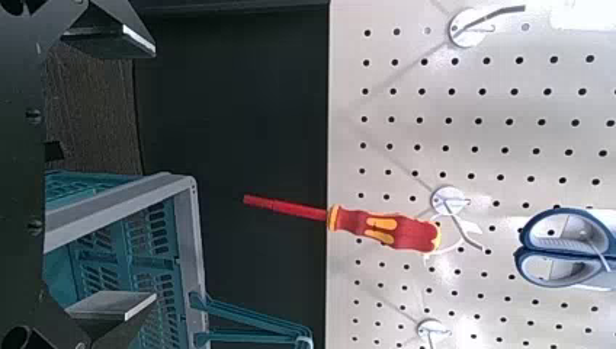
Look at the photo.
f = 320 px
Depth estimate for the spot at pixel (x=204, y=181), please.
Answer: 16.5 inches
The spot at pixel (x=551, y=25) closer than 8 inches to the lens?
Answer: no
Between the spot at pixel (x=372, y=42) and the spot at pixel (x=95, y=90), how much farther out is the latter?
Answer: 21.1 inches
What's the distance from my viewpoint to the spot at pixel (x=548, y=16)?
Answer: 11.3 inches
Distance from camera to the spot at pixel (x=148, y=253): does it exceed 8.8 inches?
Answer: yes
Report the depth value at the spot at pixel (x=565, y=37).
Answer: 11.3 inches
